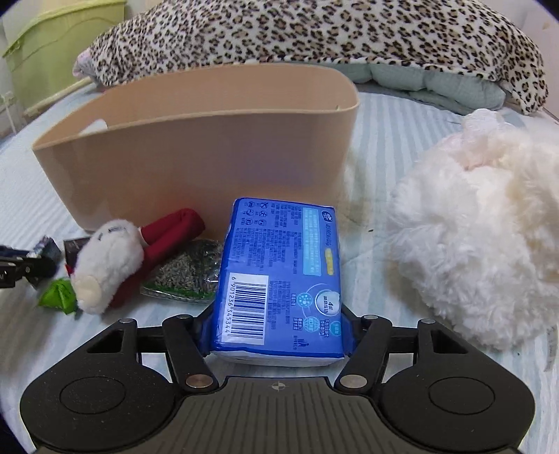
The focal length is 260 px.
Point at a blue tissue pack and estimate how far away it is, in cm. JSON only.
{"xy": [283, 272], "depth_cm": 12.2}
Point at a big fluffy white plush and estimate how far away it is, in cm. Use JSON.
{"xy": [481, 223], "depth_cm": 11.3}
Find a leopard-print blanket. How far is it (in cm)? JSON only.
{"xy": [314, 31], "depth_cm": 43.9}
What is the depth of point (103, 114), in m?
0.251
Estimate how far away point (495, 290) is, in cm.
11.0
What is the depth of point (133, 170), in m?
0.152
